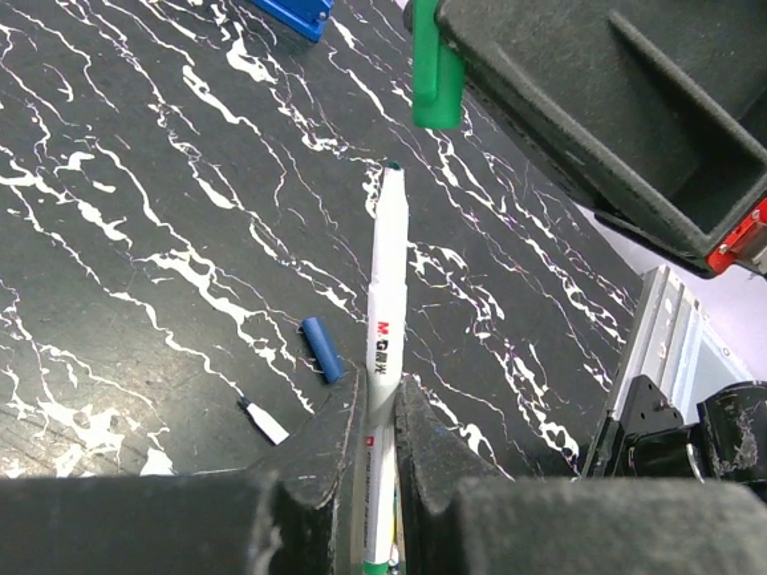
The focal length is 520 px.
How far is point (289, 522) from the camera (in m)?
0.04
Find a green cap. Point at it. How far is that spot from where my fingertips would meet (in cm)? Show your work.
Where the fingertips would meet: pixel (381, 388), depth ≈ 14.9 cm
Green cap: pixel (439, 69), depth ≈ 10.5 cm
Ahead = object depth − fingertip depth = 10.5 − 14.9 = -4.4 cm
Right of the fingertips ≈ 1.2 cm
Down from the fingertips ≈ -7.0 cm
Total distance = √(ahead² + right² + down²) = √((-4.4)² + 1.2² + (-7.0)²) = 8.4 cm
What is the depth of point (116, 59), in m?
0.33
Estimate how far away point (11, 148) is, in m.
0.27
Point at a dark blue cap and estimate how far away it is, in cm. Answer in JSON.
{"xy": [315, 331], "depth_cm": 32.1}
